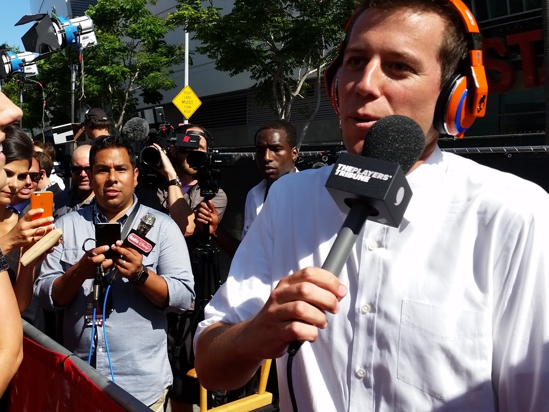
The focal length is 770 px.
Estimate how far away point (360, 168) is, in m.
1.472
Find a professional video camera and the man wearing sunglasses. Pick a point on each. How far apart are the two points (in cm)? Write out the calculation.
Professional video camera: at (155, 135), depth ≈ 361.7 cm
Man wearing sunglasses: at (76, 186), depth ≈ 382.6 cm
Difference across the image ≈ 46.8 cm
Depth difference = 382.6 - 361.7 = 20.9 cm
Straight-line distance = sqrt(difference across the image^2 + depth difference^2) = sqrt(46.8^2 + 20.9^2) = 51.3 cm
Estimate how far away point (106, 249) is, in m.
2.450
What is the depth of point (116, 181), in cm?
284.2
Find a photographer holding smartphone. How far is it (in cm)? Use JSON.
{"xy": [119, 280], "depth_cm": 260.3}
